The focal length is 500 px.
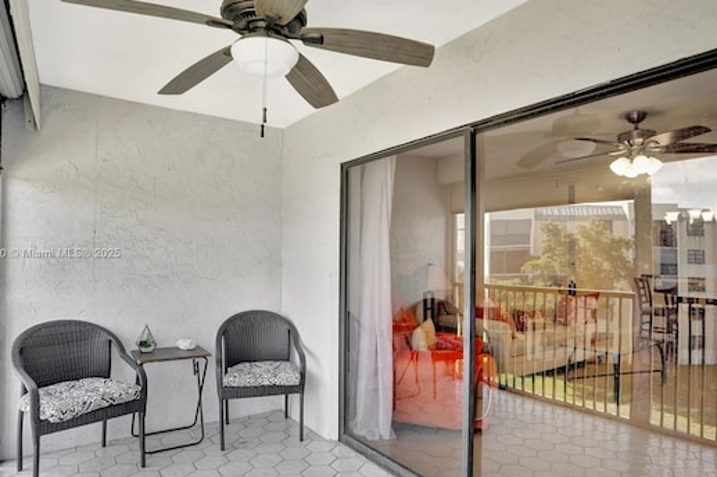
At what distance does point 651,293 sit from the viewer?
1820 mm

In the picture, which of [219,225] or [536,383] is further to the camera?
[219,225]

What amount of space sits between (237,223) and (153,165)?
2.59 ft

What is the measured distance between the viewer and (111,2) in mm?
1721

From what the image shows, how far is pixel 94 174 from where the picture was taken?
12.3ft

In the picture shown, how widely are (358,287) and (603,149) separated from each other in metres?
1.99

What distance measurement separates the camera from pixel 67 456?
338 cm

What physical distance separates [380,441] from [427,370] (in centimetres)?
69

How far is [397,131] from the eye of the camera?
3090 millimetres

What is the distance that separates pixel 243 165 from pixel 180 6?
200 cm

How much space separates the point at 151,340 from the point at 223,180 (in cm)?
140

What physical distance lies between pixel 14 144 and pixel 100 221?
0.70m

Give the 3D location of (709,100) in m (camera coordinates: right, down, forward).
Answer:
(1.22, -0.48, 1.68)

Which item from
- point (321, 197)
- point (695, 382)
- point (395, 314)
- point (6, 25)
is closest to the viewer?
point (695, 382)

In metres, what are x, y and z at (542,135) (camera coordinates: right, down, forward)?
(0.84, -0.47, 2.24)

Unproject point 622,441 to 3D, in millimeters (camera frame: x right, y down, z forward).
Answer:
(1070, 825, 1943)

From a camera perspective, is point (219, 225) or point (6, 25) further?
point (219, 225)

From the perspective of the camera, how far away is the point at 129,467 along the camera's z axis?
3.21 m

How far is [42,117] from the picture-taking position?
357cm

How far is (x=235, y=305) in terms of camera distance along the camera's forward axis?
4.28 meters

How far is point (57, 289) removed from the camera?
3.58 m

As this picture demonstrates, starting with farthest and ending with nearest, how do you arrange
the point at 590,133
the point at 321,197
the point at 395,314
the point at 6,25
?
the point at 321,197
the point at 395,314
the point at 6,25
the point at 590,133
